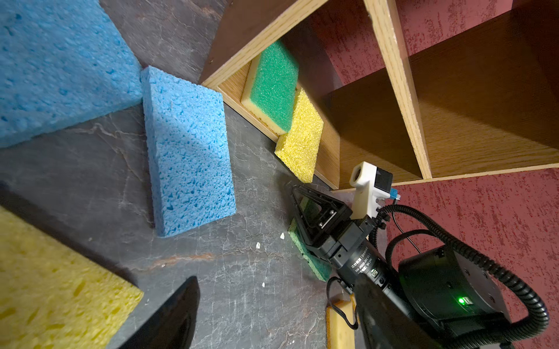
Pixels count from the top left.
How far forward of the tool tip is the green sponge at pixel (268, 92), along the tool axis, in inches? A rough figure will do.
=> About 8 in
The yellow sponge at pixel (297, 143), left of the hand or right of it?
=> Right
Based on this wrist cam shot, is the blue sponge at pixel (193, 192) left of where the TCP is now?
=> Yes
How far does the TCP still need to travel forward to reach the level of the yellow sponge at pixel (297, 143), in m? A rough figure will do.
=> About 0.21 m
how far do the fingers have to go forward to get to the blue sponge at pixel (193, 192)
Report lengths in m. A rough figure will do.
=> About 0.08 m
